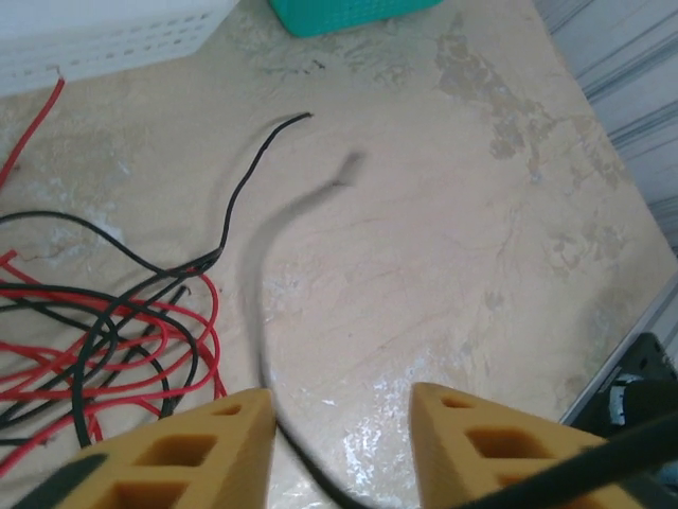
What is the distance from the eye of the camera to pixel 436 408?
7.7 cm

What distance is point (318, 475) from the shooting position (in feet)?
0.861

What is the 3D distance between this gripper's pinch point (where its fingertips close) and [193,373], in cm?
17.4

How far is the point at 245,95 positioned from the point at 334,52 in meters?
0.101

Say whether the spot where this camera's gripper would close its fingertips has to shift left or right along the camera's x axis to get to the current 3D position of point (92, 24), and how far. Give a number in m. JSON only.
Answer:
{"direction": "left", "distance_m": 0.101}

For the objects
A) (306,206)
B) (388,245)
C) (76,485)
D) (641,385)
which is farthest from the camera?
(641,385)

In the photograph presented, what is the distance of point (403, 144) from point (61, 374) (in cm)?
30.1

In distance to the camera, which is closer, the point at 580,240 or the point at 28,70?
the point at 28,70

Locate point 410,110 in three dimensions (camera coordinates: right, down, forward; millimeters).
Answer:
(70, -131, 382)

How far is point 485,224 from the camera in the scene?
1.272 ft

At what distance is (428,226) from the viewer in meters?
0.356

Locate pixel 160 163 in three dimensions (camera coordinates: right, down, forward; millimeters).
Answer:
(-114, -58, 269)

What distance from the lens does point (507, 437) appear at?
0.071m

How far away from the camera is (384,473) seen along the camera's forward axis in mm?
283

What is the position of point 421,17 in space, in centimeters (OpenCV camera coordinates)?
(8.9, -24.2, 42.3)

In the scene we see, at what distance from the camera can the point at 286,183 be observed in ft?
1.005

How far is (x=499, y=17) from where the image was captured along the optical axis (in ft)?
1.596

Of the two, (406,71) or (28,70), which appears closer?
(28,70)

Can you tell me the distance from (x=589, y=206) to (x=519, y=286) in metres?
0.168

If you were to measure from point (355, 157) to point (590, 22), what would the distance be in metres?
0.452

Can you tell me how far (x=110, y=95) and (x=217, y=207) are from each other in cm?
9.8

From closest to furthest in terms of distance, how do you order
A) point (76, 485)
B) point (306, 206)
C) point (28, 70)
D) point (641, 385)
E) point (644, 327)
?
point (76, 485), point (28, 70), point (306, 206), point (641, 385), point (644, 327)

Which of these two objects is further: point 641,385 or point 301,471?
point 641,385

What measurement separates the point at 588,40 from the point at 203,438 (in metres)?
0.692

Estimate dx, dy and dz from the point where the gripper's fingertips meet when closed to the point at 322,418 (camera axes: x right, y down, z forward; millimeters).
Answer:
(-9, 76, 180)

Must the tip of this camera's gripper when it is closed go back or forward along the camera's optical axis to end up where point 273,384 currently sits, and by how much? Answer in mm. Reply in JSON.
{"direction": "forward", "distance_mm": 172}

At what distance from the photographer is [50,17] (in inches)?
6.27
